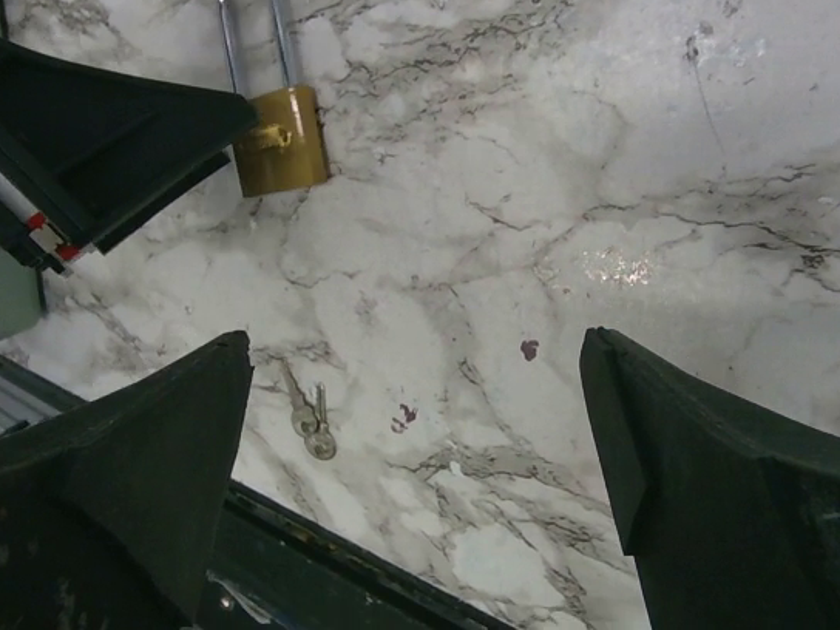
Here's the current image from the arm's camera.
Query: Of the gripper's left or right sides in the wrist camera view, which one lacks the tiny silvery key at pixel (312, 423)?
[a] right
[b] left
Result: a
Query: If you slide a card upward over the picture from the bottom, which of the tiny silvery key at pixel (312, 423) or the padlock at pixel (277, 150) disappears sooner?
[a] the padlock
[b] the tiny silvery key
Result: b
